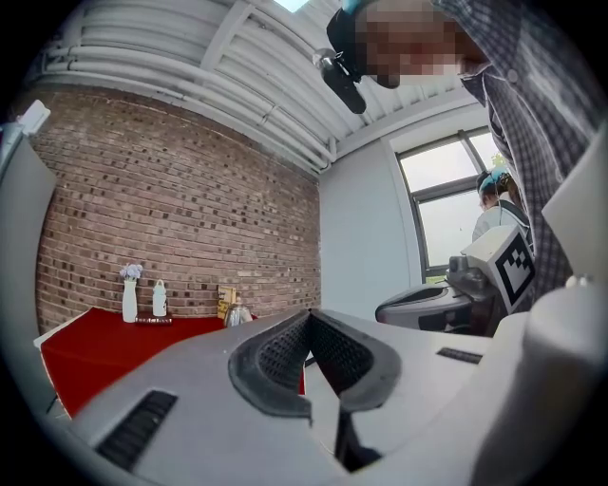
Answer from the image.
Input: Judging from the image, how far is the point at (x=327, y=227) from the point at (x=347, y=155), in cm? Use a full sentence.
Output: The segment joining the point at (x=327, y=227) and the point at (x=347, y=155) has a length of 105.0 cm.
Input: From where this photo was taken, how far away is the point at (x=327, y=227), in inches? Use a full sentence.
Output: Relative to the camera, the point at (x=327, y=227) sits at a depth of 73.1 in.
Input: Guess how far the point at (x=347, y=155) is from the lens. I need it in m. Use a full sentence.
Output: The distance from the camera to the point at (x=347, y=155) is 1.765 m.
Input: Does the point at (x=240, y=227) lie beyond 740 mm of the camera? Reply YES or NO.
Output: YES
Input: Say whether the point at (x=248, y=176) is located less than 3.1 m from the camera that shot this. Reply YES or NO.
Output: YES
